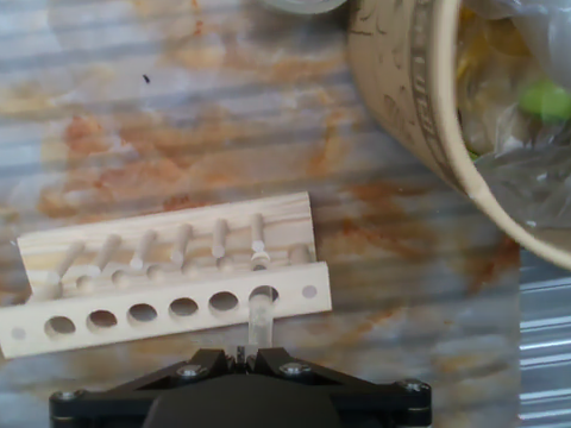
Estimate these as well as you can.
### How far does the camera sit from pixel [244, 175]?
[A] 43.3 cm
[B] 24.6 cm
[A] 43.3 cm

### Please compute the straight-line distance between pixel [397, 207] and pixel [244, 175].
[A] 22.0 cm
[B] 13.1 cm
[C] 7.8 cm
[B] 13.1 cm

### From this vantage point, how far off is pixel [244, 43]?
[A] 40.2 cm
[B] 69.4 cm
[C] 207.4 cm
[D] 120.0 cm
[A] 40.2 cm

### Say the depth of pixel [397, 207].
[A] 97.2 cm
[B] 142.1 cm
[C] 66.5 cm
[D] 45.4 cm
[D] 45.4 cm

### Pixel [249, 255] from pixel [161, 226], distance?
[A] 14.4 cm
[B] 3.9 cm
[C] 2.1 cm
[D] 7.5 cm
[D] 7.5 cm

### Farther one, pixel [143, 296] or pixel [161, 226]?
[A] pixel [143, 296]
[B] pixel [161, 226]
[B] pixel [161, 226]

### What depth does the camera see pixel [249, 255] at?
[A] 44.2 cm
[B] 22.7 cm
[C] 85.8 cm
[A] 44.2 cm

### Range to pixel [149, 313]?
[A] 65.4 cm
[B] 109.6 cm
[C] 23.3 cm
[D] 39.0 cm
[D] 39.0 cm

